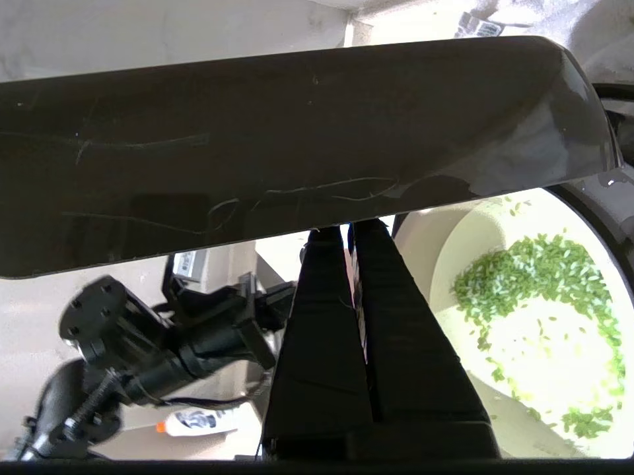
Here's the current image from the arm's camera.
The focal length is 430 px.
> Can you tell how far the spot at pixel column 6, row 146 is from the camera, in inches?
3.6 inches
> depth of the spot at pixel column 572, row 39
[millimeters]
397 millimeters
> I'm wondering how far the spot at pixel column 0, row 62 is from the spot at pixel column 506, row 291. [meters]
0.683 meters
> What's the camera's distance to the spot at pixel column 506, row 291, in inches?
15.7 inches
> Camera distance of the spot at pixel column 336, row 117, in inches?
4.2 inches
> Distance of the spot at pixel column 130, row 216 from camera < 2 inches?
no
